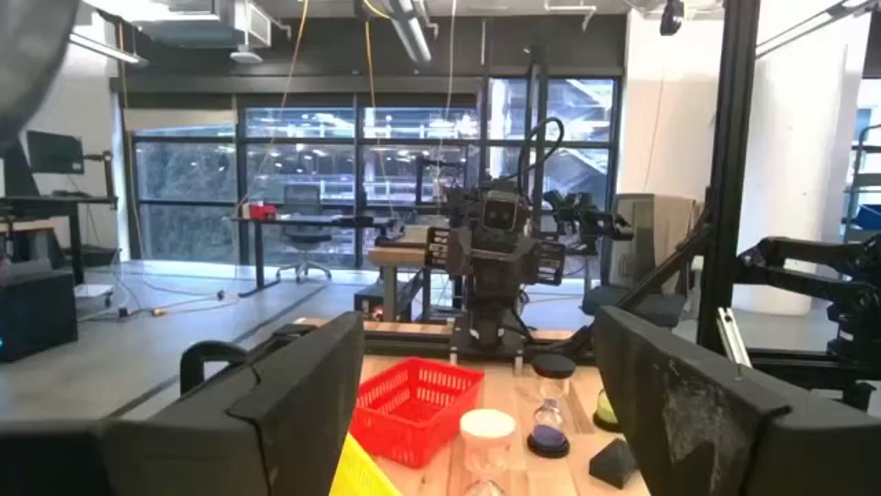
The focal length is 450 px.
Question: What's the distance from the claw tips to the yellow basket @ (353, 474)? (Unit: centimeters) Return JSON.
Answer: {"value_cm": 32.6}

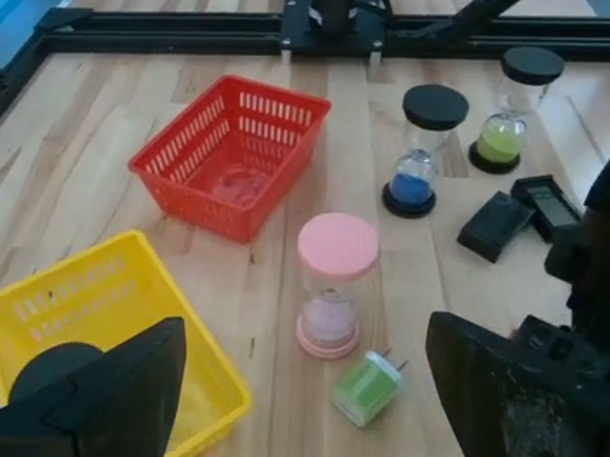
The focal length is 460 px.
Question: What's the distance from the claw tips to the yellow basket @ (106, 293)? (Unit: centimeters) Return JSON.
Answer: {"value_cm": 25.5}

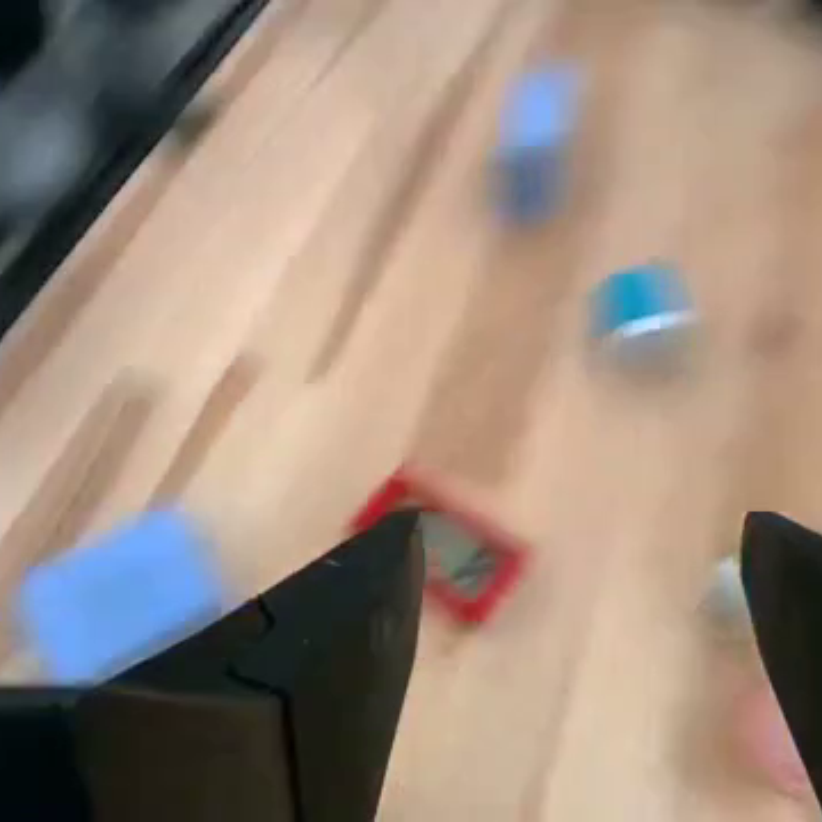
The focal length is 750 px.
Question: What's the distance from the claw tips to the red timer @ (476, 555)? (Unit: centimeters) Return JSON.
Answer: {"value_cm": 17.5}

